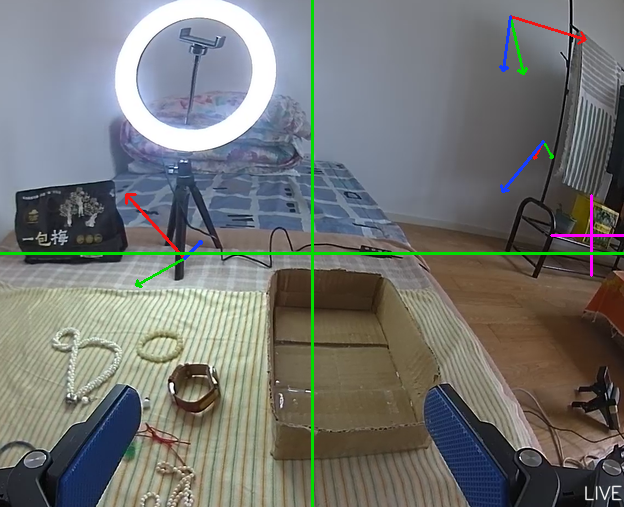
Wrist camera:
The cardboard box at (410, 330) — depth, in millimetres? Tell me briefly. Roughly 397 mm.
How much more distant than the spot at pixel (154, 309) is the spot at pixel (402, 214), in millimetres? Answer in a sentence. I'd say 1525 mm.
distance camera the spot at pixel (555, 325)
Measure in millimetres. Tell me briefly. Maybe 1175 mm.
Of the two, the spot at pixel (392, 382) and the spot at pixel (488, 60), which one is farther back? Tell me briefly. Looks like the spot at pixel (488, 60).
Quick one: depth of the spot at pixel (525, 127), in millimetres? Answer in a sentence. It's roughly 1726 mm from the lens.
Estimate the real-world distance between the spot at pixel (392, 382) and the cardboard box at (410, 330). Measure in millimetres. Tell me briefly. Around 68 mm, point to point.
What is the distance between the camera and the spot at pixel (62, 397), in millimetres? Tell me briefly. Close to 277 mm.
